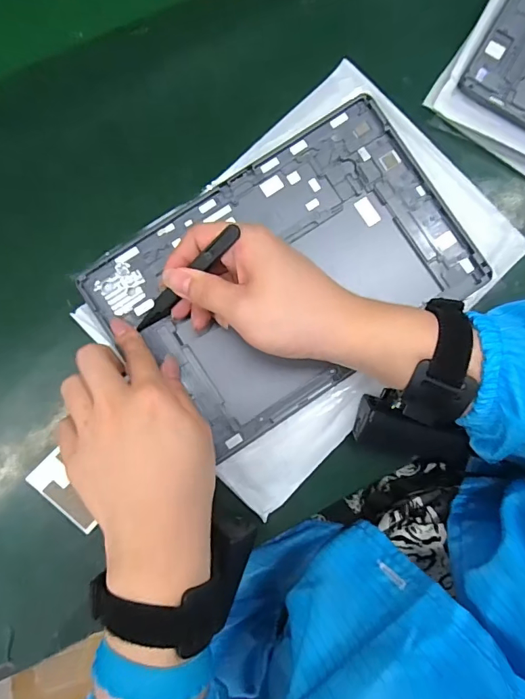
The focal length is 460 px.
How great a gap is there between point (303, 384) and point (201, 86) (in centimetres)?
24.0

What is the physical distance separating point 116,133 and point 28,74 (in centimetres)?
7.4

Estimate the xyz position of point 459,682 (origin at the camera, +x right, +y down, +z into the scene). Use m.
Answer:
(0.076, 0.129, 0.177)

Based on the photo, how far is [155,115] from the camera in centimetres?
33.8

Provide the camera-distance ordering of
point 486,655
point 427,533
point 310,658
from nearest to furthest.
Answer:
point 486,655 → point 310,658 → point 427,533

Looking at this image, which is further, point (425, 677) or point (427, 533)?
point (427, 533)

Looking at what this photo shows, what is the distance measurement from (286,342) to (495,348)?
4.68 inches

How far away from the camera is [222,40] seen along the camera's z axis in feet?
1.181

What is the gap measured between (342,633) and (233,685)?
0.643 ft

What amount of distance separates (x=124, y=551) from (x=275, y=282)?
16.8cm

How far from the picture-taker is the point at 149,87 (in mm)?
338

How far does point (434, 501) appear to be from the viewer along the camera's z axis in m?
0.323

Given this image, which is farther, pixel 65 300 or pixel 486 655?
pixel 65 300

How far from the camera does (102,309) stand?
328mm

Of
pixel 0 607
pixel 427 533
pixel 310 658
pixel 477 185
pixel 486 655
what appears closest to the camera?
pixel 486 655

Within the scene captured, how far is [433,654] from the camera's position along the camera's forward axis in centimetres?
19.0

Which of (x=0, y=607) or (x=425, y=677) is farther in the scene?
(x=0, y=607)

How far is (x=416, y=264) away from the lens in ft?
1.106

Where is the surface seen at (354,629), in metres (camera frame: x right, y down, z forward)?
(0.049, 0.149, 0.243)

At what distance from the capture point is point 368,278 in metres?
0.340

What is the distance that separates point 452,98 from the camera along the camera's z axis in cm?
34.7

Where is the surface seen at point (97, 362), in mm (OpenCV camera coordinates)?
(-101, 8, 279)
